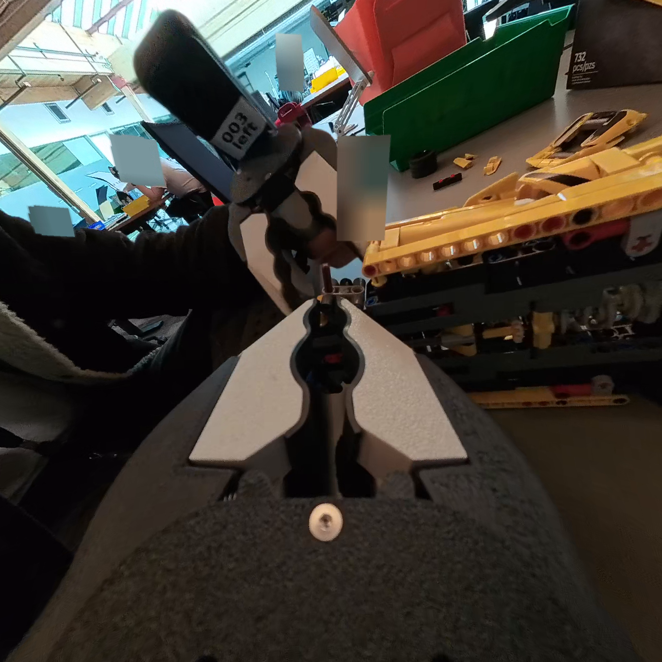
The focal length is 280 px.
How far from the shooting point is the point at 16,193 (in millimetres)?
4200

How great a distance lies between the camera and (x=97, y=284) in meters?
0.377

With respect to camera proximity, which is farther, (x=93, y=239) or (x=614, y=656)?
(x=93, y=239)

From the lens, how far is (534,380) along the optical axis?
0.481 feet

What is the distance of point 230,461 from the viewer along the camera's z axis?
6.3 centimetres

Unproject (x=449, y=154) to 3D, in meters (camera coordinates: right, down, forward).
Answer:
(0.204, -0.303, 0.477)

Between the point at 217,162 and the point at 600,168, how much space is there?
4.597 ft

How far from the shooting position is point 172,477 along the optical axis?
2.37 inches

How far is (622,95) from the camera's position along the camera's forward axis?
0.368 meters

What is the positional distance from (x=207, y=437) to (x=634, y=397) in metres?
0.208

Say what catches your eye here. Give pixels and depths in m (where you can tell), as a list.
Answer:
- green bin (465, 100): 0.448 m
- small grey beam (345, 289)
- brown axle (326, 277): 0.145 m
- black tyre (424, 163): 0.446 m

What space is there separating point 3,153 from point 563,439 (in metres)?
6.998

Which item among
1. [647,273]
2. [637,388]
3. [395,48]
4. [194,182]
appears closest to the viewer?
[647,273]

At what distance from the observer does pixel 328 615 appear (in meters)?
0.040

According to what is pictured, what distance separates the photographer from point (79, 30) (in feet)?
14.369

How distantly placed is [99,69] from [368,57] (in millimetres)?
6996

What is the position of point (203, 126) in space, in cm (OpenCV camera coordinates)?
(-8.8, -14.2, 19.2)

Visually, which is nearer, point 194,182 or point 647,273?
point 647,273
